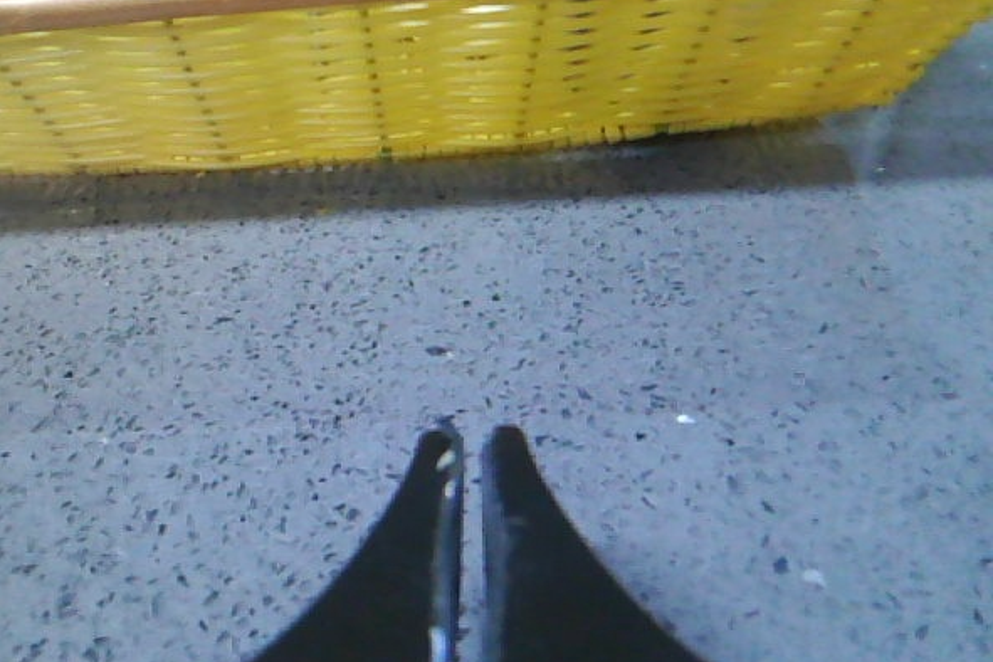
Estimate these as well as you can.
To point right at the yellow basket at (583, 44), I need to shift 3 cm right and 5 cm up.
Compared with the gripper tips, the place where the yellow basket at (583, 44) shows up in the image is higher.
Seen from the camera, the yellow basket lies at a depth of 20 cm.
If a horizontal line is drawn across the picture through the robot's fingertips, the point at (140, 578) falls below it.
